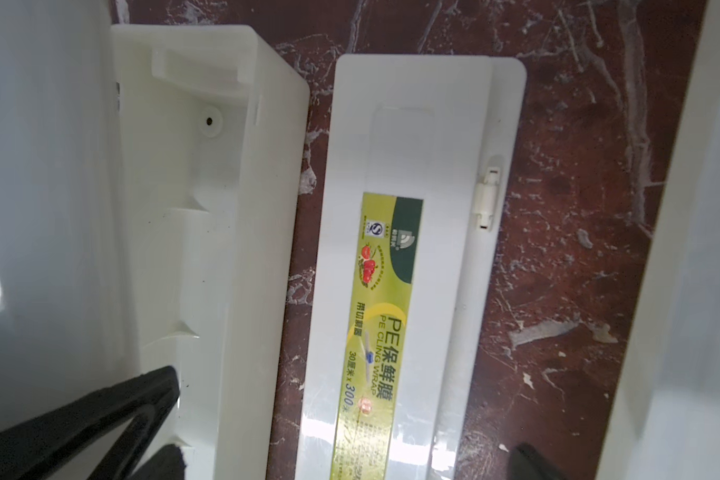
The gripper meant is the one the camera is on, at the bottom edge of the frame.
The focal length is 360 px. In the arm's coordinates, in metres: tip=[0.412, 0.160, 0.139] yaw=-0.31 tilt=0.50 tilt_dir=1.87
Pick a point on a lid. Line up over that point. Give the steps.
Lid: pixel (398, 299)
Spot straight below the gripper: (399, 353)
Error right in the picture: about -0.001 m
Error up in the picture: about 0.027 m
Picture right, in the arm's axes = (cos(yaw), sin(yaw)) = (cos(-0.31), sin(-0.31)) = (0.952, -0.305)
Picture up, in the arm's axes = (-sin(yaw), cos(yaw)) = (0.305, 0.952)
Move = error right * picture right + error up * picture up = -0.001 * (0.952, -0.305) + 0.027 * (0.305, 0.952) = (0.007, 0.026) m
Goal = tip + move = (0.412, 0.160) + (0.007, 0.026) = (0.419, 0.186) m
Distance to move = sqrt(0.007^2 + 0.026^2) = 0.027 m
Lined up before the move (within 0.02 m)? 0.027 >= 0.02, so no
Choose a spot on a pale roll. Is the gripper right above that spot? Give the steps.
Pale roll: pixel (5, 181)
Spot straight below the gripper: (399, 353)
Error right in the picture: about -0.084 m
Error up in the picture: about 0.069 m
Picture right, in the arm's axes = (cos(yaw), sin(yaw)) = (cos(-0.31), sin(-0.31)) = (0.952, -0.305)
Picture up, in the arm's axes = (-sin(yaw), cos(yaw)) = (0.305, 0.952)
Move = error right * picture right + error up * picture up = -0.084 * (0.952, -0.305) + 0.069 * (0.305, 0.952) = (-0.059, 0.091) m
Goal = tip + move = (0.412, 0.160) + (-0.059, 0.091) = (0.353, 0.251) m
Distance to move = sqrt((-0.059)^2 + 0.091^2) = 0.108 m
Lined up (within 0.02 m)? 0.108 >= 0.02, so no
